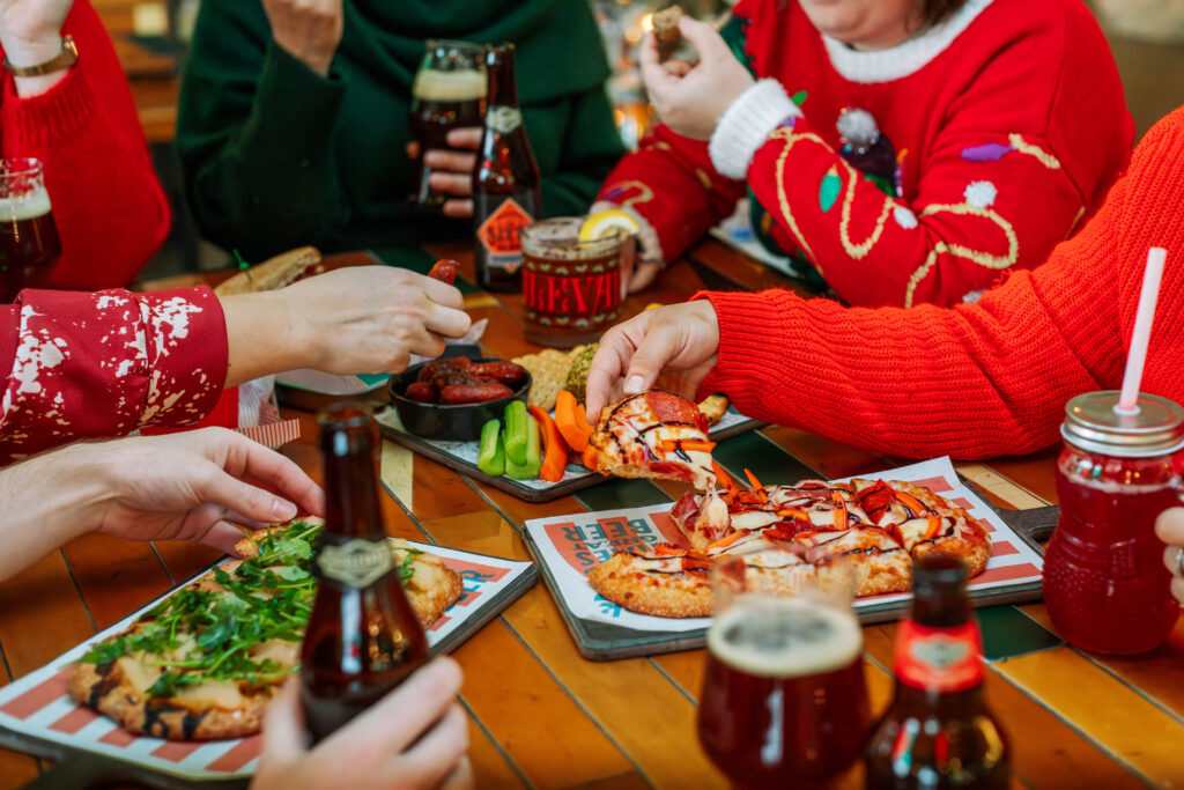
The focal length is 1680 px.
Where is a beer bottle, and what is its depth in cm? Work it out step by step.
Position in the image: (355, 587)
Edges: (353, 404), (353, 717)
Size in the image = 717 - 404 = 313 px
True size ≈ 16.4 cm
Depth = focal length × true size / size in the image = 1680 × 16.4 / 313 = 88.0 cm
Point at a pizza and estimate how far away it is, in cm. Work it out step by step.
Position in the image: (798, 529)
Edges: (589, 575), (972, 517)
Size in the image = √((972 - 589)² + (575 - 517)²) = 387 px
True size ≈ 27.2 cm
Depth = focal length × true size / size in the image = 1680 × 27.2 / 387 = 118.1 cm
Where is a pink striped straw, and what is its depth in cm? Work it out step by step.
Position in the image: (1141, 332)
Edges: (1125, 413), (1157, 246)
Size in the image = √((1157 - 1125)² + (413 - 246)²) = 170 px
True size ≈ 10.4 cm
Depth = focal length × true size / size in the image = 1680 × 10.4 / 170 = 102.8 cm
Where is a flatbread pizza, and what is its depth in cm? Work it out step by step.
Position in the image: (231, 640)
Edges: (86, 703), (434, 554)
Size in the image = √((434 - 86)² + (703 - 554)²) = 379 px
True size ≈ 23.8 cm
Depth = focal length × true size / size in the image = 1680 × 23.8 / 379 = 105.5 cm
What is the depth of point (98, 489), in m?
1.164
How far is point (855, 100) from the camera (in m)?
1.732
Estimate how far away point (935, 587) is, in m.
0.820
